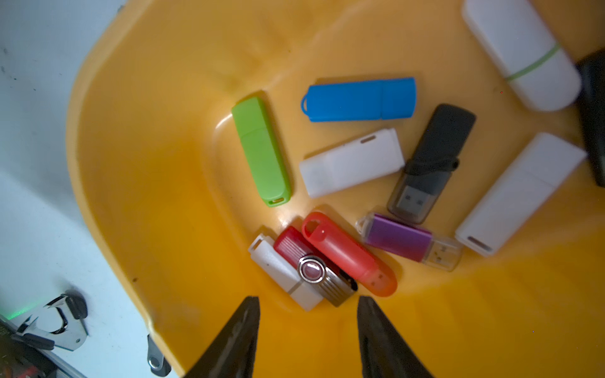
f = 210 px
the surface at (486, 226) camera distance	108 mm
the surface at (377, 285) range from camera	129 mm
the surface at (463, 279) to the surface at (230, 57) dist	166 mm
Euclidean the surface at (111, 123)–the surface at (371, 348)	132 mm
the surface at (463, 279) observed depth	121 mm
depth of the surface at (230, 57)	99 mm
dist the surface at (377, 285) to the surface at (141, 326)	220 mm
